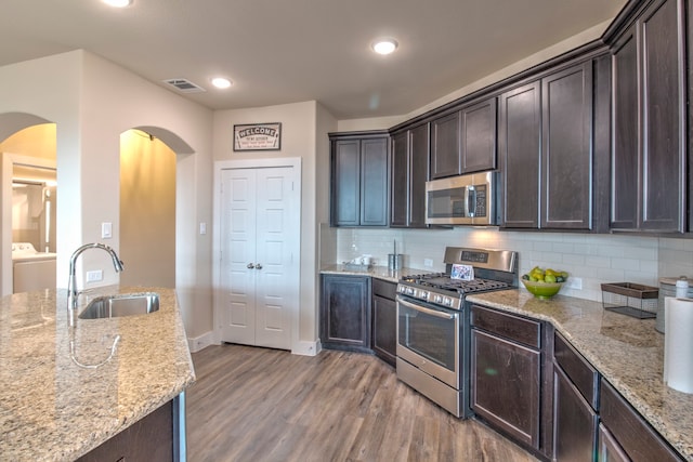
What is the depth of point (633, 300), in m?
2.059
